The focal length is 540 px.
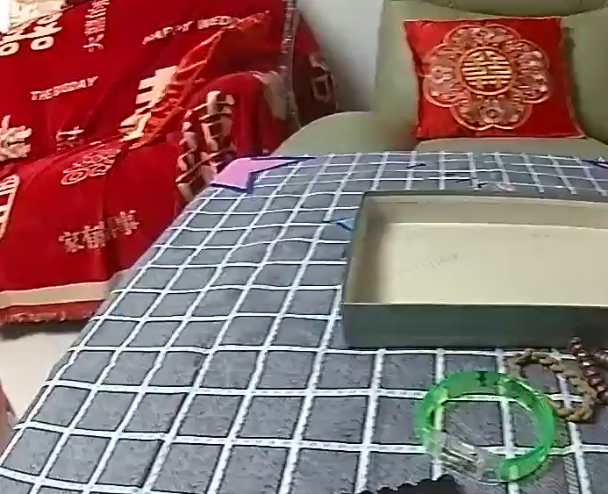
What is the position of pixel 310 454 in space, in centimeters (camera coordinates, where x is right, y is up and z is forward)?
(0.2, -11.1, 27.6)

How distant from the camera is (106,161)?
4.437 feet

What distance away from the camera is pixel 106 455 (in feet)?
0.970

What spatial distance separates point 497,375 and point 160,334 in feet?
0.819

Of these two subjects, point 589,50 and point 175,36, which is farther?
point 175,36

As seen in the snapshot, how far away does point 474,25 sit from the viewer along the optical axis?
1.296 metres

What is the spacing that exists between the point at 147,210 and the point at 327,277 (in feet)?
3.120

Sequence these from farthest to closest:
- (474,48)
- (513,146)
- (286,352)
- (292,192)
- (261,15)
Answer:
(261,15) > (474,48) > (513,146) > (292,192) > (286,352)

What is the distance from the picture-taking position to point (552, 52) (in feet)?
4.062

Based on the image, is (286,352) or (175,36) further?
(175,36)

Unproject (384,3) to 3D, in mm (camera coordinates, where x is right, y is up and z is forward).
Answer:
(214, 750, 1511)

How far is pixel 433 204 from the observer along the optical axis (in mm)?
519

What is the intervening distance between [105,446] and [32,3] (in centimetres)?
221.5

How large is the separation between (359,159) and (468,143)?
0.535 meters

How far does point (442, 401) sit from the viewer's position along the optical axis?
0.300 m

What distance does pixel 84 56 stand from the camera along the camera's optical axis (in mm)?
1799

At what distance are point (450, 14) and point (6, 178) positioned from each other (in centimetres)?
137.9

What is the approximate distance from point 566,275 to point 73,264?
1289 millimetres

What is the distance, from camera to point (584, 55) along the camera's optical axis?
126.6 centimetres

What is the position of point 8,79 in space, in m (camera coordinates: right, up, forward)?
(-1.160, 0.735, 1.863)

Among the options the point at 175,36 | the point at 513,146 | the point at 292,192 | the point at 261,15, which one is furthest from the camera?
the point at 175,36

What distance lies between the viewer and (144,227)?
4.330ft

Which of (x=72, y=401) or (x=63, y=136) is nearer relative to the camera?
(x=72, y=401)
